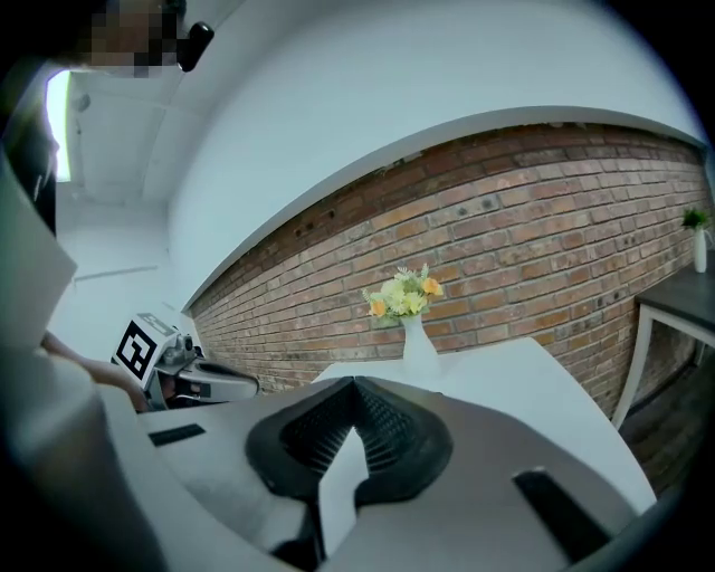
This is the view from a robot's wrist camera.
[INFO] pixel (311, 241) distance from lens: 0.689 m
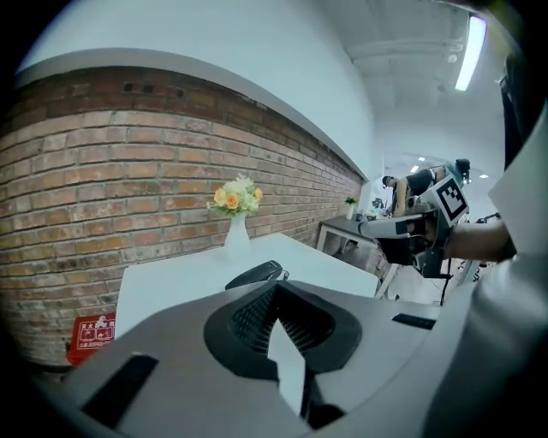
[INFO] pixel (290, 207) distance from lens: 0.856 m
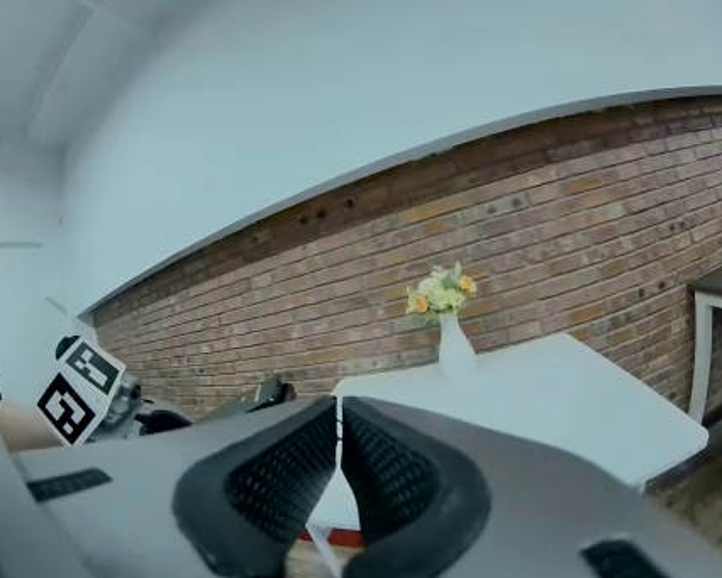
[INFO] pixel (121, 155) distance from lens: 0.980 m
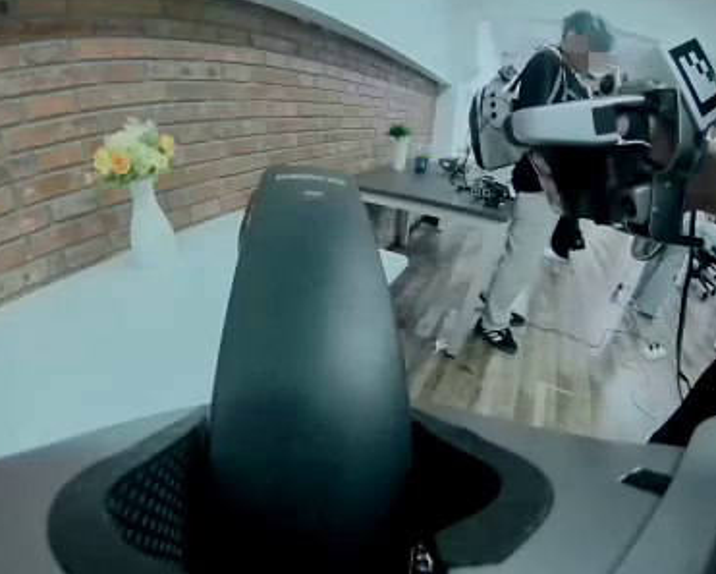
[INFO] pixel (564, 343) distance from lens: 1.639 m
